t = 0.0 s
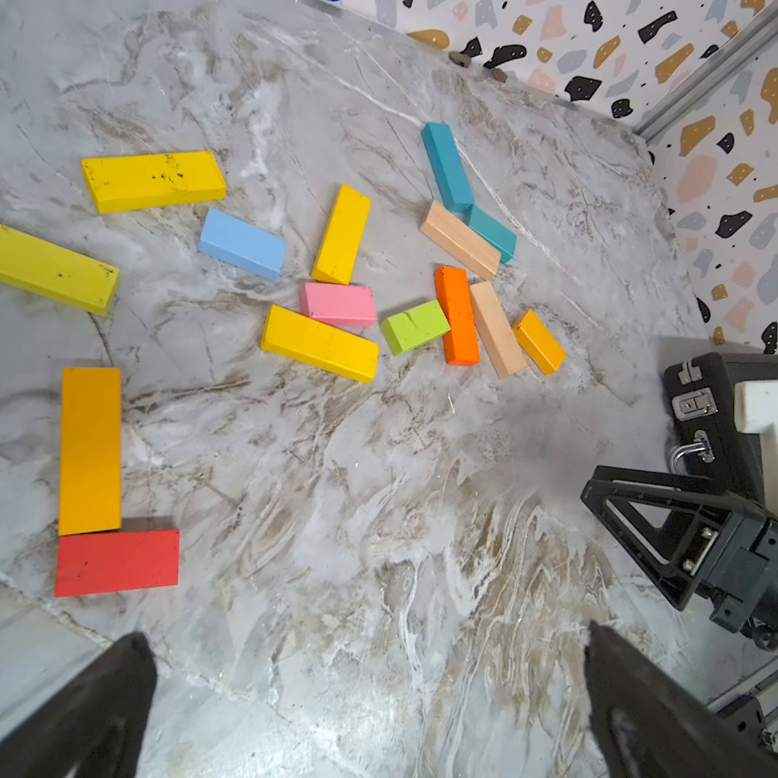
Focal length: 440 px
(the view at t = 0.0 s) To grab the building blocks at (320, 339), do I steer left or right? left
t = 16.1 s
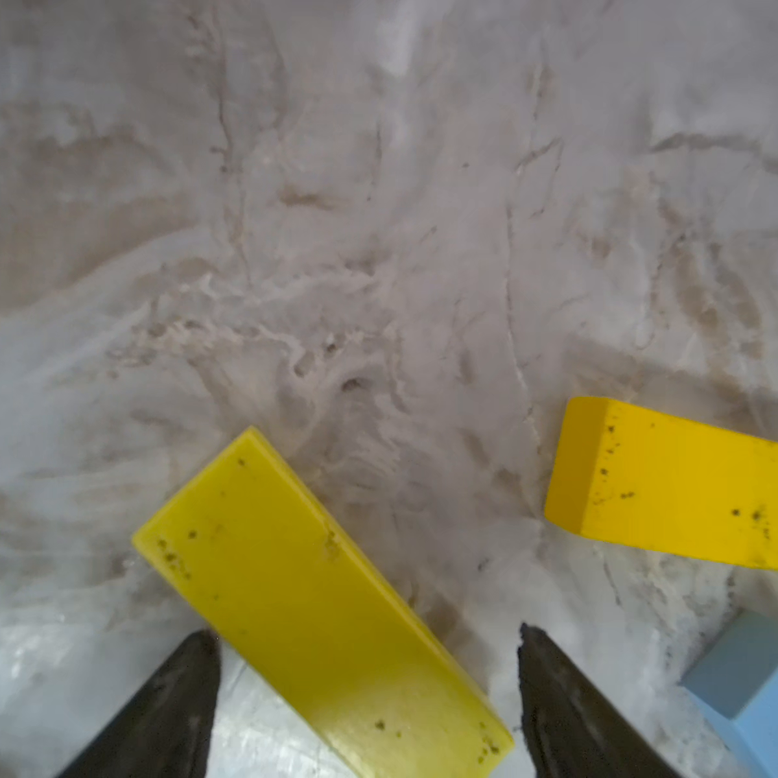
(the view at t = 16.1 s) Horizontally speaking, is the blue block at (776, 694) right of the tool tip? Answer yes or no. yes
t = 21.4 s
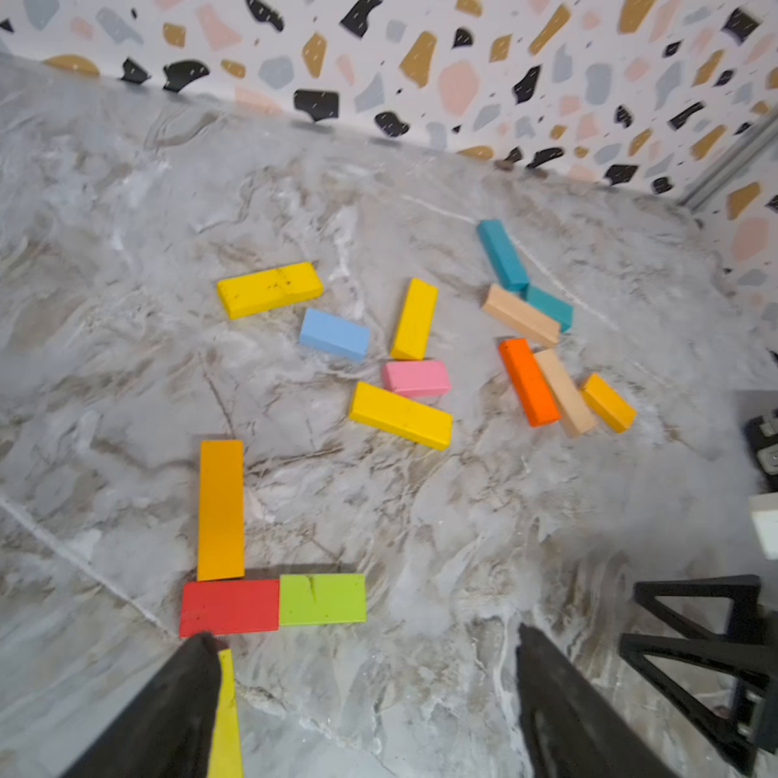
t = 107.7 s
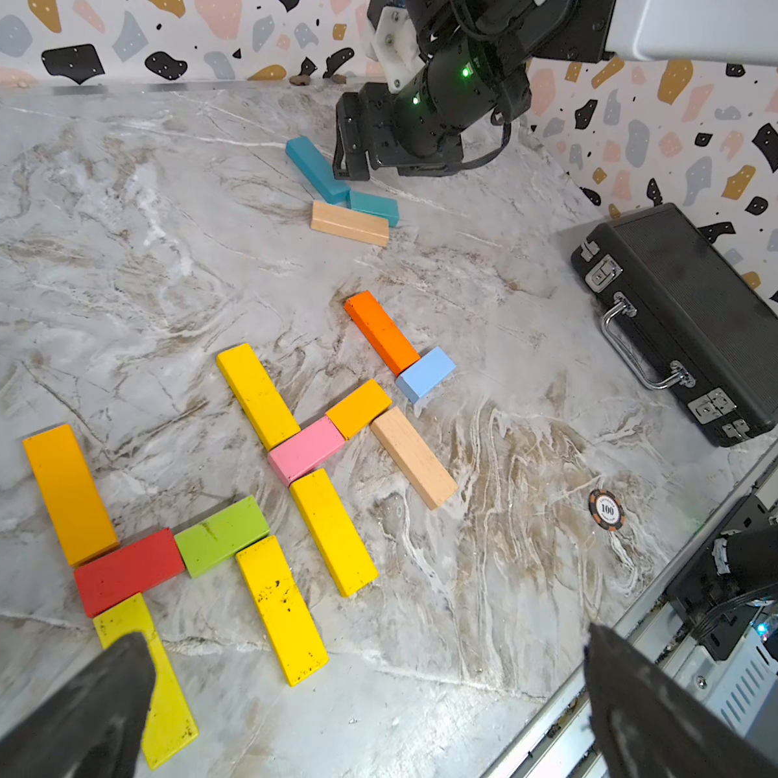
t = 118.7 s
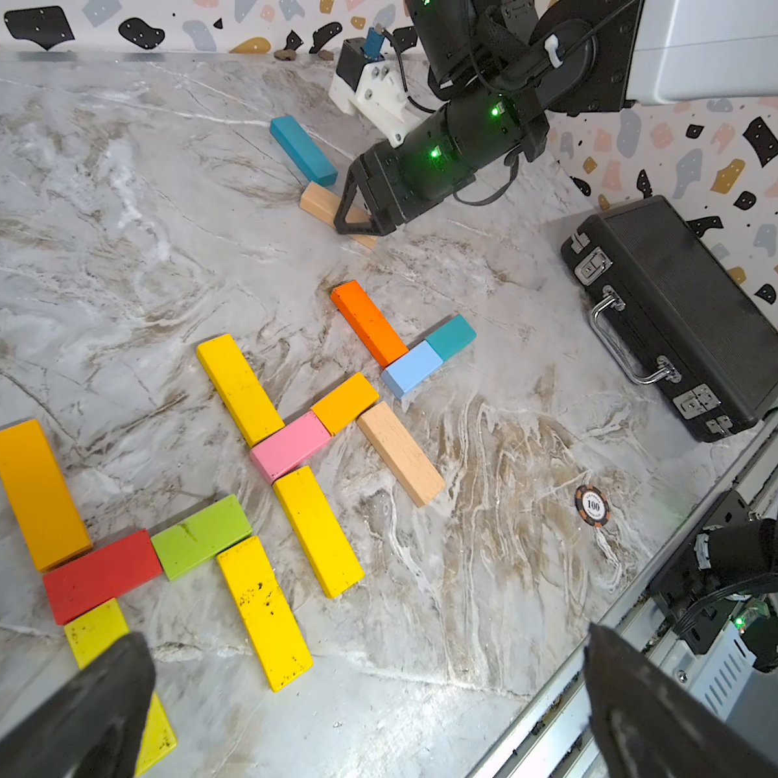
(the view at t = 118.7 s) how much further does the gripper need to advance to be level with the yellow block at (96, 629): 0.113 m
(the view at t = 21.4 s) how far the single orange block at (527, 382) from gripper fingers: 0.381 m
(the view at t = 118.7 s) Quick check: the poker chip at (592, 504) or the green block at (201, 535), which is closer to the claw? the green block
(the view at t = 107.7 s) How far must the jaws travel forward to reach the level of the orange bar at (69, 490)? 0.177 m
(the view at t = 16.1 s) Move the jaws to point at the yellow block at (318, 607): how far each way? left 0.010 m; up 0.011 m
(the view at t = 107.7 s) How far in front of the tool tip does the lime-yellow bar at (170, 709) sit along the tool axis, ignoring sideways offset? 0.095 m
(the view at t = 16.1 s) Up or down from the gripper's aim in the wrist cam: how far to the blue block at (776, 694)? down 0.027 m
